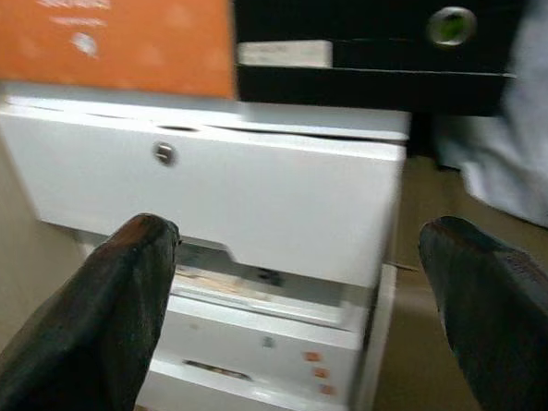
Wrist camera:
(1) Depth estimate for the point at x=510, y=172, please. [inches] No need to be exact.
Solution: ~13 in
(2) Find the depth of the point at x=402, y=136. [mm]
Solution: ~324 mm
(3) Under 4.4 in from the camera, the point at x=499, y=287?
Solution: yes
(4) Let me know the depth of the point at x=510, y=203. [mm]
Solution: ~334 mm
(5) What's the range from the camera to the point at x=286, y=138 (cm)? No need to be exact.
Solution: ~34 cm
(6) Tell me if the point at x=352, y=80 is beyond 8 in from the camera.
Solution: yes
